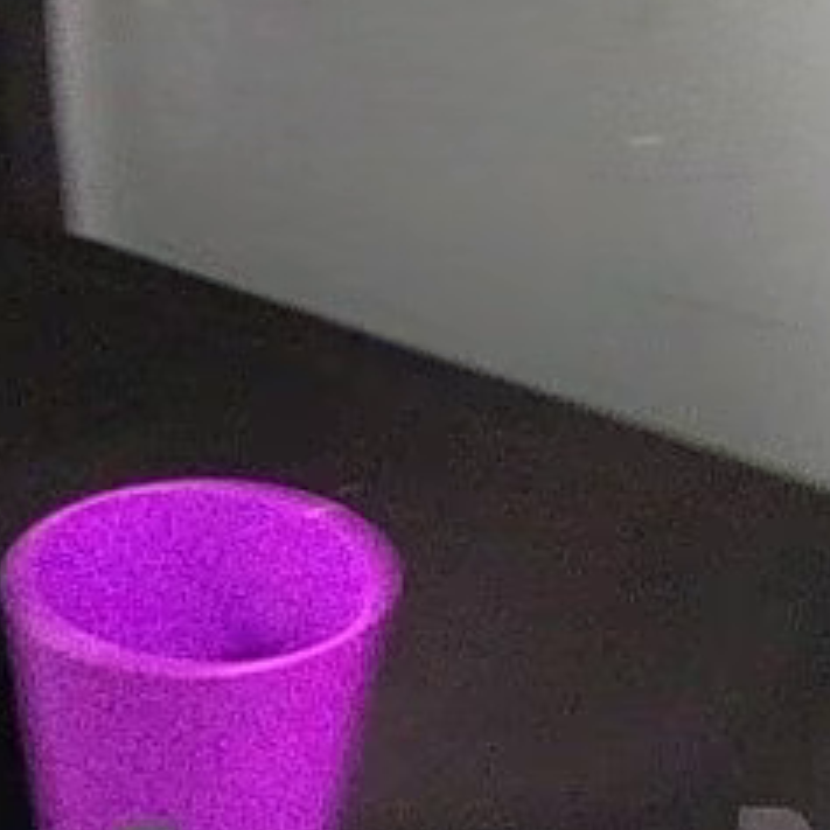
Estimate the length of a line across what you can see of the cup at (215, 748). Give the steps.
Real size: about 5.9 cm
Edge pixels: (15, 700), (349, 781)
Apparent size = sqrt((349 - 15)^2 + (781 - 700)^2) = 344 px
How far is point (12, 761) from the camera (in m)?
0.312
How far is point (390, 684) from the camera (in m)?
0.363
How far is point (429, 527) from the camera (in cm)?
44.1
